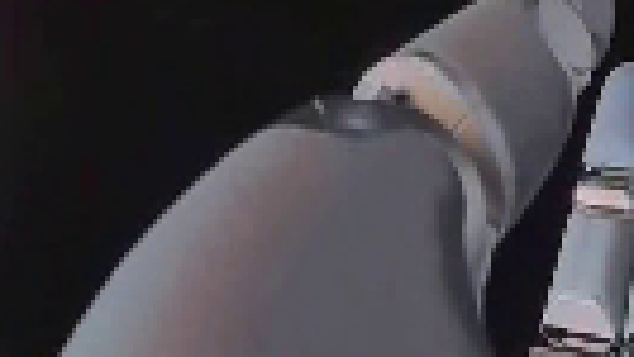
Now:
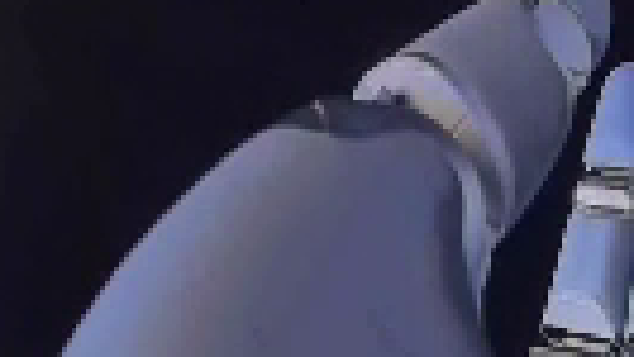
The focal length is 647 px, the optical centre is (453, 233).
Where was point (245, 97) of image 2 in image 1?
[248, 96]
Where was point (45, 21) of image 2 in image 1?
[49, 25]
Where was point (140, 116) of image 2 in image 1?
[145, 117]
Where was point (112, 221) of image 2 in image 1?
[118, 223]
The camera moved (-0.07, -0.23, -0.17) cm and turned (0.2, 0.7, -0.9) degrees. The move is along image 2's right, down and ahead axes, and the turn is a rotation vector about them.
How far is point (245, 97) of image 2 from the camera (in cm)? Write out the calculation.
Same point in image 1: (248, 96)
Lens distortion: too large to triangulate
Estimated depth ~ 70.9 cm
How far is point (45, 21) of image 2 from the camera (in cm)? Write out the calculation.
Same point in image 1: (49, 25)
Lens distortion: too large to triangulate
Estimated depth ~ 85.2 cm
